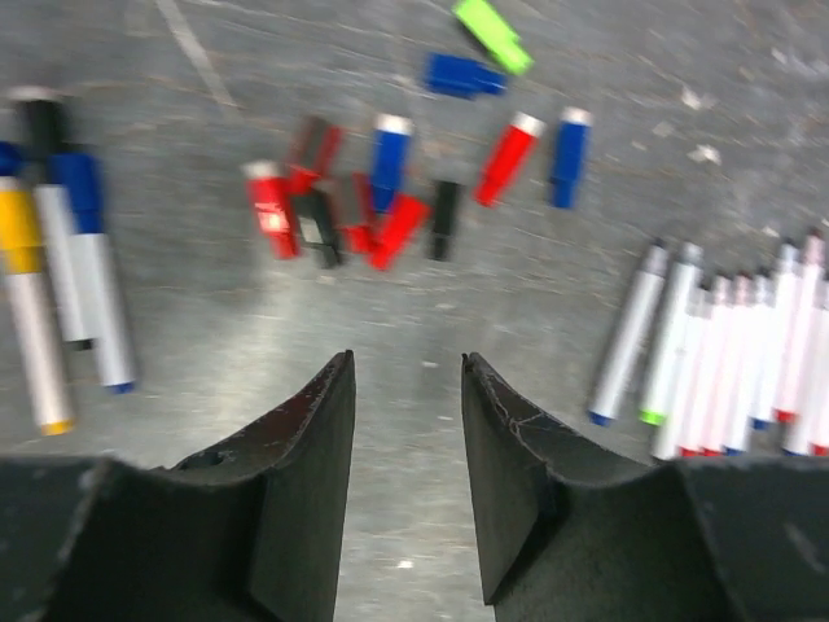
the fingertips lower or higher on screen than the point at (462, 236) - lower
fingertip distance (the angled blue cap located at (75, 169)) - 0.171 m
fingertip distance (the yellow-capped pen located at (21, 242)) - 0.184 m
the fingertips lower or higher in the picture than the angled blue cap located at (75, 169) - lower
